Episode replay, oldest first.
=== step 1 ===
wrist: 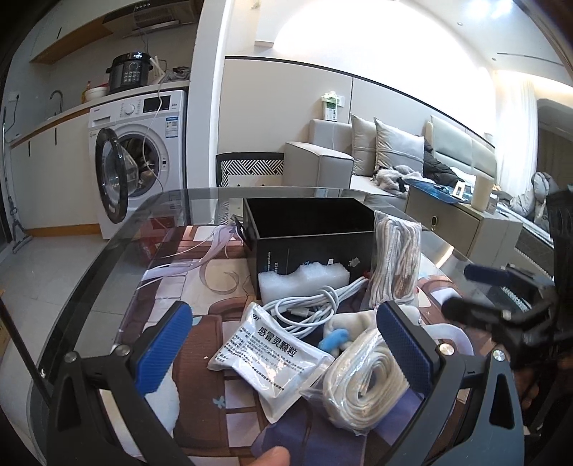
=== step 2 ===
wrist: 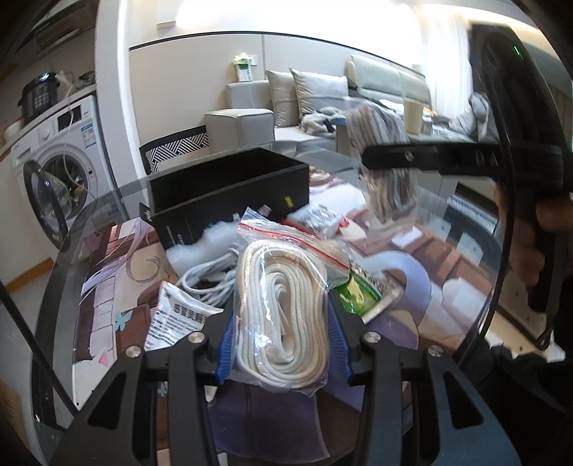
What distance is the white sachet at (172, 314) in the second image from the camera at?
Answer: ~149 mm
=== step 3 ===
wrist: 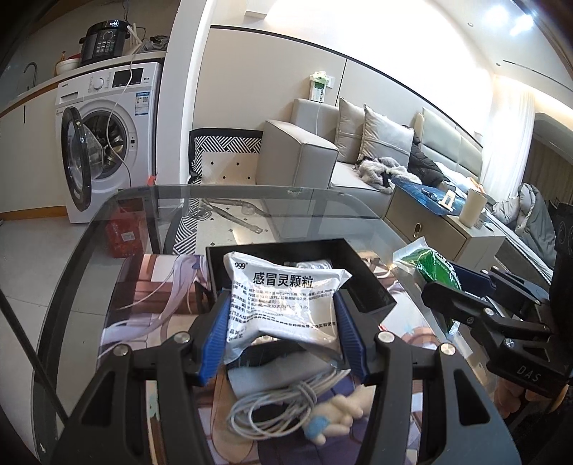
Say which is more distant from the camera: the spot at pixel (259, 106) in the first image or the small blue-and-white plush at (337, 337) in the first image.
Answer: The spot at pixel (259, 106) in the first image
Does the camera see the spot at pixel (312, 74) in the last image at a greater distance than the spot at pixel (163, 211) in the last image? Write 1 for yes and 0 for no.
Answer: 1
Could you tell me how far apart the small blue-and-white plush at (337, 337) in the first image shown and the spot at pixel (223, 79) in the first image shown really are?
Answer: ~1750 mm
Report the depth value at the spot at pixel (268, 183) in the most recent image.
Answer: ~1327 mm
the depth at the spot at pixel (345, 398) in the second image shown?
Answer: ~114 mm
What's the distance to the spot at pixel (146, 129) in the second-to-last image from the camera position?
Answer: ~1218 mm
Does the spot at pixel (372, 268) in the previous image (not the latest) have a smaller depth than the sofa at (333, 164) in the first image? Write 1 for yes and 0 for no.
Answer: 1
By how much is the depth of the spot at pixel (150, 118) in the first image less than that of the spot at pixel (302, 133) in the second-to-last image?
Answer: 389 mm
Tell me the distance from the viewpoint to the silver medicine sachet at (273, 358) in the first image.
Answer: ~149 mm
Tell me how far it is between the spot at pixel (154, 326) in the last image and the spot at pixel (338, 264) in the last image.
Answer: ~246 mm
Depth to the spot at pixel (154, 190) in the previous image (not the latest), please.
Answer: ~253 mm
